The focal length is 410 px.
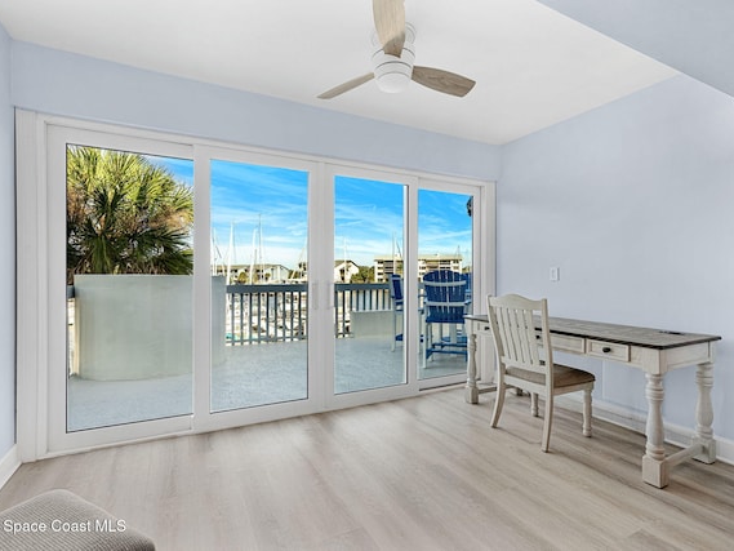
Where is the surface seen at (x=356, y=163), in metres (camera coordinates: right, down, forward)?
(-0.09, -0.97, 3.56)

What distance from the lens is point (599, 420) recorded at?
3.27 m

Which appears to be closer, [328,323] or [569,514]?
[569,514]

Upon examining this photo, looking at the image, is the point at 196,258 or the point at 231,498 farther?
the point at 196,258

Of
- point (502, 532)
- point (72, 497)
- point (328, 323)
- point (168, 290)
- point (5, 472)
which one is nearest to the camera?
point (72, 497)

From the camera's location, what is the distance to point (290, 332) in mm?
3380

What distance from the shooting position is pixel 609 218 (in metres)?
3.26

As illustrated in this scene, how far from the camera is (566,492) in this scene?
219cm

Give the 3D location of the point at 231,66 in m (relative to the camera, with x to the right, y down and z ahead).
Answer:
(-0.88, -1.36, 2.69)

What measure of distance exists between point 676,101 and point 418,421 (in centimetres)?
290

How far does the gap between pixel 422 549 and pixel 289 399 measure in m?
1.81

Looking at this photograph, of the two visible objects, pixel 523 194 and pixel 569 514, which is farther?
pixel 523 194

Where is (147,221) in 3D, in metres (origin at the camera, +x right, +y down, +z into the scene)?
(-1.53, -0.38, 2.87)

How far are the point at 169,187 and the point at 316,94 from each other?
1280mm

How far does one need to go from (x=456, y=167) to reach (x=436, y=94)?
1.03m

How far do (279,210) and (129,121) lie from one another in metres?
1.16

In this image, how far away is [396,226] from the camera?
3850mm

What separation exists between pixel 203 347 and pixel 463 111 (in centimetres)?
276

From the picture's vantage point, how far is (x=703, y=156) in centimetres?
271

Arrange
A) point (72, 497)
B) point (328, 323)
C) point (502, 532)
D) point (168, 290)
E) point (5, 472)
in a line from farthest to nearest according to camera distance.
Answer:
point (328, 323), point (168, 290), point (5, 472), point (502, 532), point (72, 497)

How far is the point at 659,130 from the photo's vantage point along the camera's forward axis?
2925 millimetres

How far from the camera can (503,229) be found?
13.9 feet

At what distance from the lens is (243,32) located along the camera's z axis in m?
2.31
